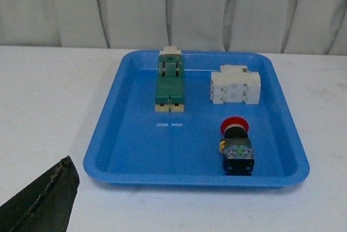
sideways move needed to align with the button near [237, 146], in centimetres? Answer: Roughly 5.0 centimetres to the right.
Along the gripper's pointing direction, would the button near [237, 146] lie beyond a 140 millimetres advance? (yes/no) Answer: Yes.
